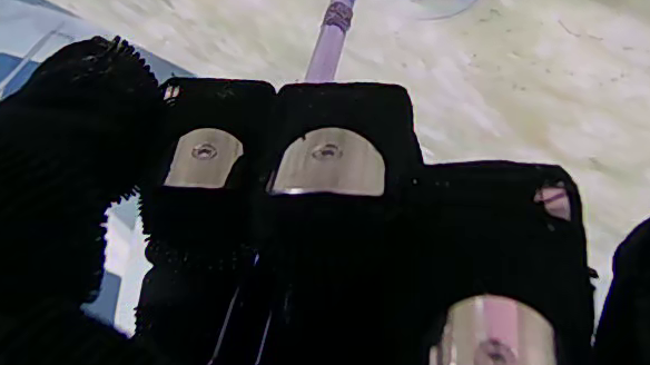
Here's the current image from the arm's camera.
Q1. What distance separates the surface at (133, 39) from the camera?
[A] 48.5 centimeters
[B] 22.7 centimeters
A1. [A]

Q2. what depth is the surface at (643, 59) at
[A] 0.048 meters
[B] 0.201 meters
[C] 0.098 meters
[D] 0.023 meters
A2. [B]

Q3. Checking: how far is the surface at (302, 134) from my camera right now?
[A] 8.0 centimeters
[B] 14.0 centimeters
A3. [A]

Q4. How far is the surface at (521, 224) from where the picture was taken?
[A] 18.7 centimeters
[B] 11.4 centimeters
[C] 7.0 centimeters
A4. [C]

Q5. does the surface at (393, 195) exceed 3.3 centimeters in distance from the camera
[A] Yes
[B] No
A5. [A]

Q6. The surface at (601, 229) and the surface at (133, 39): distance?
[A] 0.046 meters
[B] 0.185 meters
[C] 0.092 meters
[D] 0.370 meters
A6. [D]

